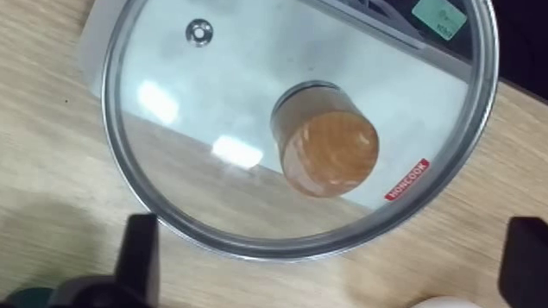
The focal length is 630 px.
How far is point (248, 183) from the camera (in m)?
0.38
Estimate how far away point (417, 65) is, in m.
0.29
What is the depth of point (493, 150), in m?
0.39
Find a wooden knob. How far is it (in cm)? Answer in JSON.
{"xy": [326, 137], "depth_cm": 22.7}
